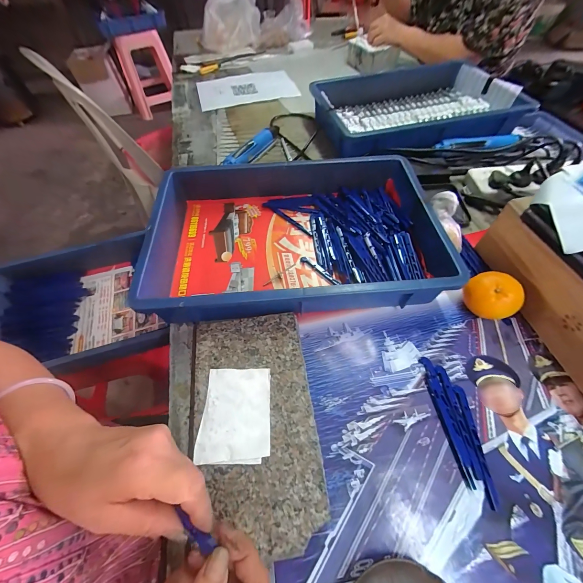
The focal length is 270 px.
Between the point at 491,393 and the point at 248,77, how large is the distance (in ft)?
3.506

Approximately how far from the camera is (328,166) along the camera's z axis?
0.490 metres

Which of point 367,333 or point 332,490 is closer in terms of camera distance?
point 332,490

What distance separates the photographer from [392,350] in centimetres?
37.1

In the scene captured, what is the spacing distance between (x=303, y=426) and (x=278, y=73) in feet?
3.554

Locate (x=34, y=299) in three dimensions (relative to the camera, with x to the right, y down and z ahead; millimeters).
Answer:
(-574, 19, 603)

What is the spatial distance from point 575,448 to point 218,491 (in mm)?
391

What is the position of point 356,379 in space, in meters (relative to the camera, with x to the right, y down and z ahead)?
(0.084, 0.114, 0.350)

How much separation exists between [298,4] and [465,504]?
4.917ft

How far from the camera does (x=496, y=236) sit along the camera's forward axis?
403 mm

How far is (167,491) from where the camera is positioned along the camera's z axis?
0.589 ft

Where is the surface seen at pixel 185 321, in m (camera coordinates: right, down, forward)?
(-0.151, 0.042, 0.383)

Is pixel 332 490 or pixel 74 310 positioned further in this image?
pixel 74 310

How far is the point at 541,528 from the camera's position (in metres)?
0.267

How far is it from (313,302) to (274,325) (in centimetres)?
6.2

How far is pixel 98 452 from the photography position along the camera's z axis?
187mm

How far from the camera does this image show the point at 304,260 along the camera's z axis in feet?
1.479

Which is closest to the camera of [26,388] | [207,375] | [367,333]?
[26,388]

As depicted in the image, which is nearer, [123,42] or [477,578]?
[477,578]

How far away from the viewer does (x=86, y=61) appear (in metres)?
1.951

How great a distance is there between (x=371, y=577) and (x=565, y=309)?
36.6cm

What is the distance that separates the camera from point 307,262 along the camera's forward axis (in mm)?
449

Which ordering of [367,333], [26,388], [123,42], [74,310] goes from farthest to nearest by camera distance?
[123,42] > [74,310] > [367,333] > [26,388]
